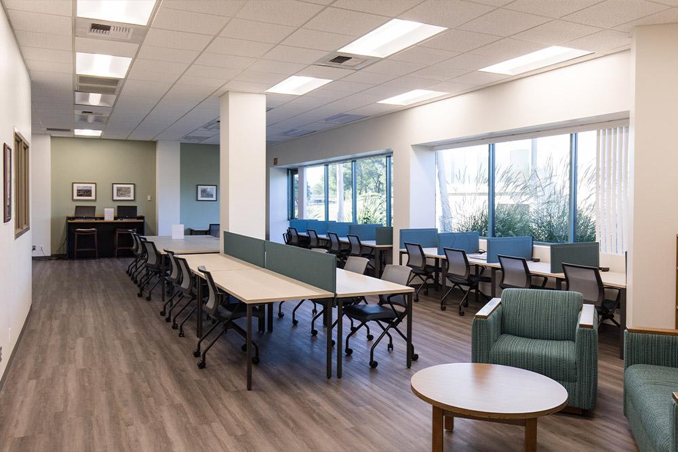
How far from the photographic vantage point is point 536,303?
3.84 m

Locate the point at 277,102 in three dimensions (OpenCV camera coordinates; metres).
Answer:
(-0.90, -1.81, 7.89)

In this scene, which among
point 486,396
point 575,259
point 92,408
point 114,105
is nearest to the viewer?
point 486,396

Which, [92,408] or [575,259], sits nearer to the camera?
[92,408]

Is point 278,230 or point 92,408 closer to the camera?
point 92,408

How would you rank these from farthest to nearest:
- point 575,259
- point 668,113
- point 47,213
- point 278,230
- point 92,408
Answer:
point 278,230
point 47,213
point 575,259
point 668,113
point 92,408

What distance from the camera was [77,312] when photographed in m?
6.54

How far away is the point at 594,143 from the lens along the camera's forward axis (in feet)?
20.6

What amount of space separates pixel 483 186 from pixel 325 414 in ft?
18.0

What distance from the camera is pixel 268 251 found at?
5.64m

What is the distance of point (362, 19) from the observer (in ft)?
14.2

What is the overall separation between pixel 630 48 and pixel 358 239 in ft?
17.7

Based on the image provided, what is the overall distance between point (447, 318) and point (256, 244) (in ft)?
7.73

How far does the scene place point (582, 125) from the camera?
615cm

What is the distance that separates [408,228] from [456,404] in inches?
241

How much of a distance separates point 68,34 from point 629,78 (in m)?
5.12

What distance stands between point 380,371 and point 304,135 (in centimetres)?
834

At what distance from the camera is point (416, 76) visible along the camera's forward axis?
249 inches

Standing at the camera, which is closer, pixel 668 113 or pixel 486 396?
pixel 486 396

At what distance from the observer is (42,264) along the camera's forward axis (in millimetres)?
11070

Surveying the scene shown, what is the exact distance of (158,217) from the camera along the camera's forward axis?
13.2 meters

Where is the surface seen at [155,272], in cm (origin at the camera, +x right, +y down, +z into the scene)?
(-251, 63, 737)

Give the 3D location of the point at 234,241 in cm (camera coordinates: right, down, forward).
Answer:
(-133, 20, 684)
